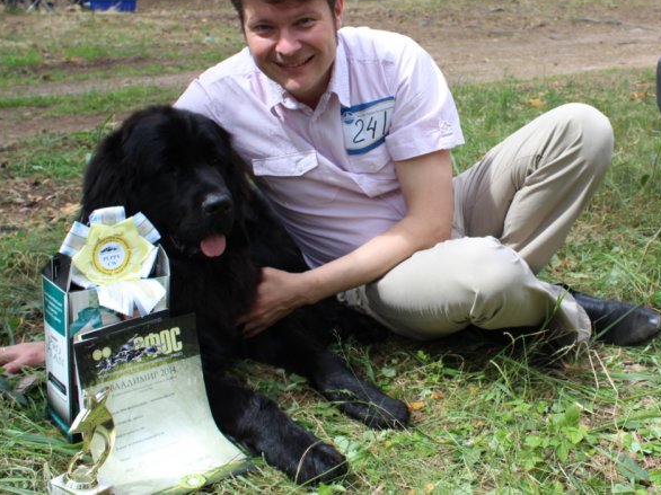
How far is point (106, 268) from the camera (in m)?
2.07
